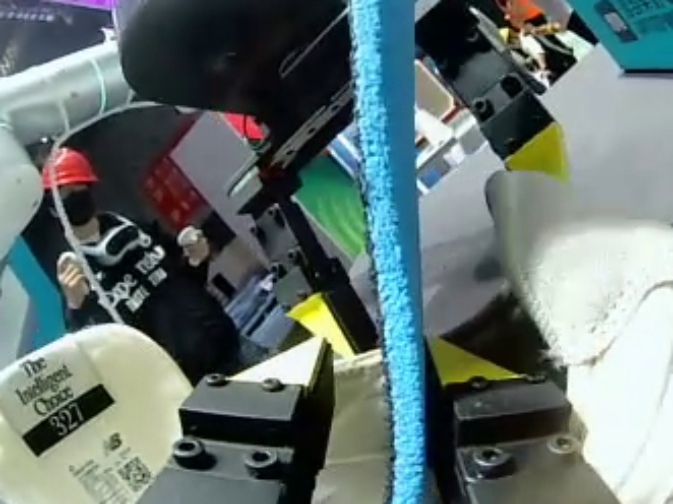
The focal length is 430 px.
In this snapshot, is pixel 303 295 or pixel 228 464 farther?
pixel 303 295

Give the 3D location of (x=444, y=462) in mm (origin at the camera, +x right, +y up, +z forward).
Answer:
(21, -45, 81)

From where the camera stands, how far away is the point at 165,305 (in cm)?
132.5

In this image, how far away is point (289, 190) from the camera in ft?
0.630

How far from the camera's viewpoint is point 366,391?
0.442 feet

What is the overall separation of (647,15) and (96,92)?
66.3 cm

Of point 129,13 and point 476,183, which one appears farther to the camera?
point 476,183

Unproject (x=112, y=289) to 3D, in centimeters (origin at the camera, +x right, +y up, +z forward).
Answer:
(-73.2, -14.6, 128.1)

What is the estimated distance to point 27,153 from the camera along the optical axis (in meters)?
0.409

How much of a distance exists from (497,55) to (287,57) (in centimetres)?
7.7

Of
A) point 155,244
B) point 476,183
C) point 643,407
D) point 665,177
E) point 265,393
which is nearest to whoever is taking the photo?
point 643,407

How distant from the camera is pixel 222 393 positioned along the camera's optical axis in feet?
0.295

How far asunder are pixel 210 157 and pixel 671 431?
16.987 feet

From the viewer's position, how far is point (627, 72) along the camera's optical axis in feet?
1.393

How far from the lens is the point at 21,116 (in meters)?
0.413

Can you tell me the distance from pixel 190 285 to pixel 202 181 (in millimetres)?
3902

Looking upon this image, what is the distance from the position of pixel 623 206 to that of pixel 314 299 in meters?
0.223

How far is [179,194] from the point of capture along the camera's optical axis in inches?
205.86

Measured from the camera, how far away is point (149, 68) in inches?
4.75

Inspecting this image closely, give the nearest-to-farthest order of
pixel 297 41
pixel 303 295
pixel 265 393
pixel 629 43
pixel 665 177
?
pixel 265 393
pixel 297 41
pixel 303 295
pixel 665 177
pixel 629 43

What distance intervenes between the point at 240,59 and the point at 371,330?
11.4 cm

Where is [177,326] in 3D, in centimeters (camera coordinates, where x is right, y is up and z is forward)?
(-50.8, -24.9, 131.3)

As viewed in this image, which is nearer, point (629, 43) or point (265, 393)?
point (265, 393)
